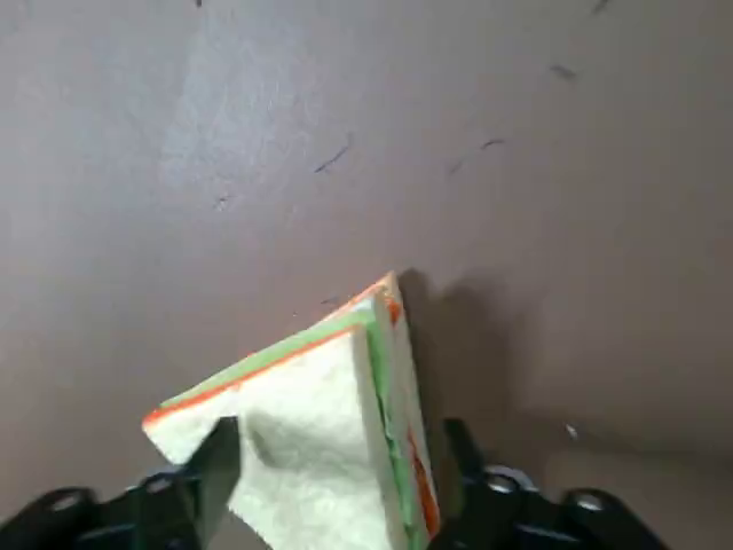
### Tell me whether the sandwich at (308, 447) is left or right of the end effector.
Left

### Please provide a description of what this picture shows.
A layered, sandwich-like stack of white, green and orange material rests on a plain, marked surface between two dark gripper fingers.

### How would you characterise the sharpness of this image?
The image is somewhat soft and lacks fine detail.

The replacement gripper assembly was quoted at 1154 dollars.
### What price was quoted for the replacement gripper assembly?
1154 dollars

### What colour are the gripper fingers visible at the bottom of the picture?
Black

